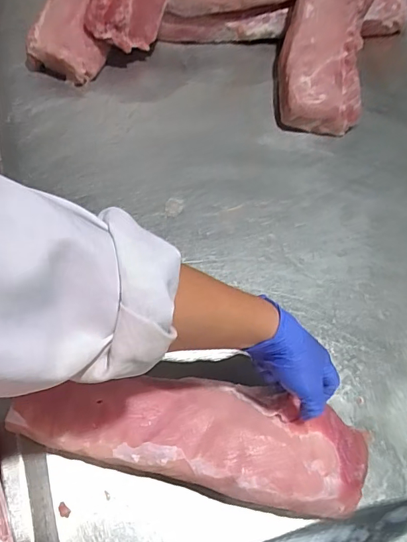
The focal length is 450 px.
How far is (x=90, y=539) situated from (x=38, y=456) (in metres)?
0.11

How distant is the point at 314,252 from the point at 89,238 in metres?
0.46

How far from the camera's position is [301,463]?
1.500 feet

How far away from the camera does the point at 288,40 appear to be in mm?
832

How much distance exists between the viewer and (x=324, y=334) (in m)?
0.63

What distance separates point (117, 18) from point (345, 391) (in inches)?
26.31

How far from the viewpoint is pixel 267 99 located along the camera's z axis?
33.01 inches

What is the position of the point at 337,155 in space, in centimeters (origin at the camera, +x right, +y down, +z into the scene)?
(20.8, -17.5, 78.6)

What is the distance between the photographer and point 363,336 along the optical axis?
2.064 feet

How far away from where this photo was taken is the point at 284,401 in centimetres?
50.1

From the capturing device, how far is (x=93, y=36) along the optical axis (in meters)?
0.79

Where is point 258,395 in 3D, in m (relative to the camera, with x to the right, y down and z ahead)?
(0.062, 0.147, 0.512)

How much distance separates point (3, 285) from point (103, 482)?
352 mm

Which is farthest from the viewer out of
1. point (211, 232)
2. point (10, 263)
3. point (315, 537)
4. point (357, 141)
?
point (357, 141)

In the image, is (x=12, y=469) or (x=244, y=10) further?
(x=244, y=10)

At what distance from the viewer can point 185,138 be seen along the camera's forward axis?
2.546ft

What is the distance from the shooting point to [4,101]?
30.81 inches

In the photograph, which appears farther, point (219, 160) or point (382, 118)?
point (382, 118)

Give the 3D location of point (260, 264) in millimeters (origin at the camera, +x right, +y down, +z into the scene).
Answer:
(79, -3, 674)

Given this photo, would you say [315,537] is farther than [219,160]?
No

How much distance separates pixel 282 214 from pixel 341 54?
0.941 ft

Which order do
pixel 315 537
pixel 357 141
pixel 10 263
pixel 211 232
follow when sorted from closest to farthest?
pixel 10 263 → pixel 315 537 → pixel 211 232 → pixel 357 141

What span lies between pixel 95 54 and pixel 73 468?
0.66 metres
